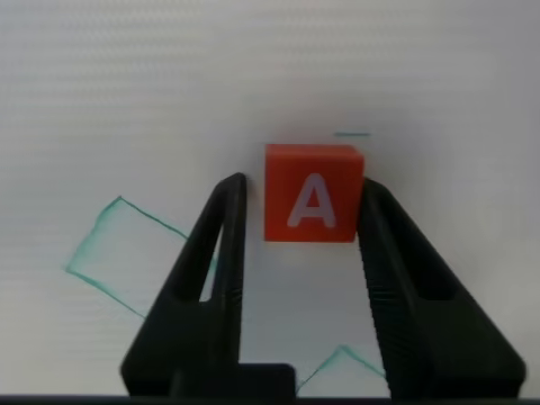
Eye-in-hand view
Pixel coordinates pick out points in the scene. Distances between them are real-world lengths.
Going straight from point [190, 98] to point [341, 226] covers 63mm.
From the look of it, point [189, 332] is 71mm from the camera.
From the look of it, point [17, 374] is 156mm from the camera.
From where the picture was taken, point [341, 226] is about 116mm away.
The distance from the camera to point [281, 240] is 118mm.
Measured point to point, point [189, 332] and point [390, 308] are 46mm apart.
